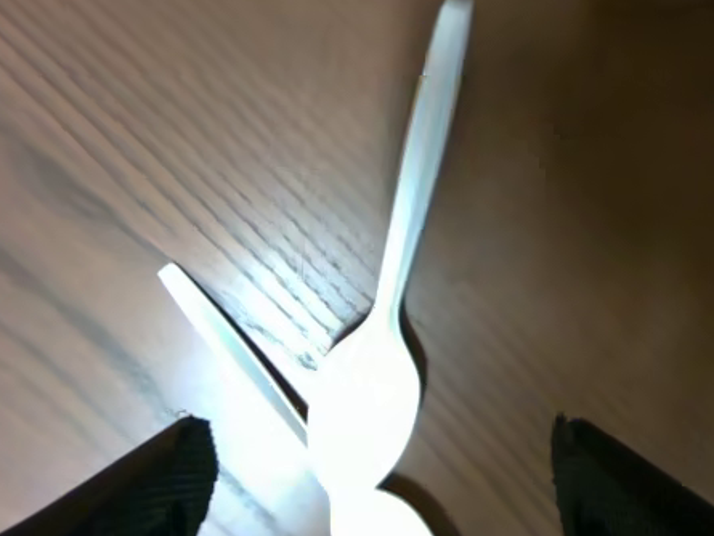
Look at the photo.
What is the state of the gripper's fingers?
Open, spread apart.
Let me know the depth of point (97, 214). Give it in centimetres.
about 18.8 centimetres
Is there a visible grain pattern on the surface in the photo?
Yes, there is.
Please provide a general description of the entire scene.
Pale, spoon-shaped utensils lie overlapping on a brown surface with a visible wood grain. Bright light reflects off the utensils and part of the surface, while the right side is darker. Two dark gripper fingers are visible near the lower corners.
